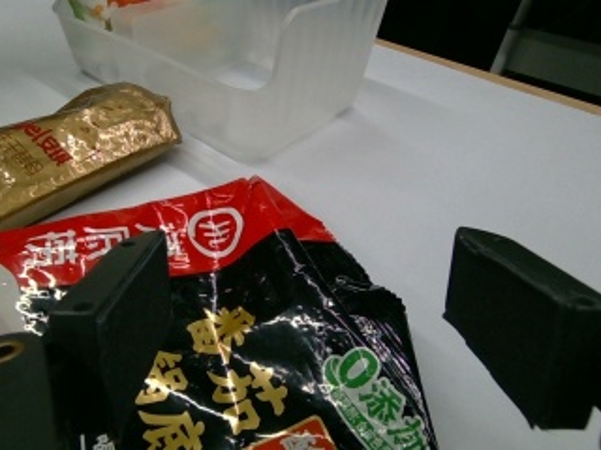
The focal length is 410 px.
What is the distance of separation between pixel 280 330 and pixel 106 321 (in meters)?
0.086

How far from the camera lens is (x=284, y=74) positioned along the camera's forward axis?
22.4cm

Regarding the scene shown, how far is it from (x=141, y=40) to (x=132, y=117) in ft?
0.260

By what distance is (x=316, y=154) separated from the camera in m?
0.277

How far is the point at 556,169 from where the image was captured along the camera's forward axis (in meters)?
0.293

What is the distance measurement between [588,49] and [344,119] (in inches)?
60.42

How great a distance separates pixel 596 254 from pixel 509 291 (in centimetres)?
19.6

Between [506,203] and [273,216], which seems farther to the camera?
[506,203]

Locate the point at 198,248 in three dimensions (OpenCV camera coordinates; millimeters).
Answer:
(-44, 10, 172)

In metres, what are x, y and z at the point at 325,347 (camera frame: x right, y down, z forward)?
(0.008, 0.041, 0.136)

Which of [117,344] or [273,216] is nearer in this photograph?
[117,344]

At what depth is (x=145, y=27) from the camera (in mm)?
281

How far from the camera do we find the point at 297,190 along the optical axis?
24.7 centimetres

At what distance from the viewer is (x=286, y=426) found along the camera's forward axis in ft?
0.403

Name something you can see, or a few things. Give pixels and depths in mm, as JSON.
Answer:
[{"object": "red-and-black packet", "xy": [252, 357], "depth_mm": 139}]

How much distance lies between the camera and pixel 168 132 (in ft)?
0.808

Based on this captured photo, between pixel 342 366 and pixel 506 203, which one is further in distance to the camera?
pixel 506 203

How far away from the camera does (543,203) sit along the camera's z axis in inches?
10.34
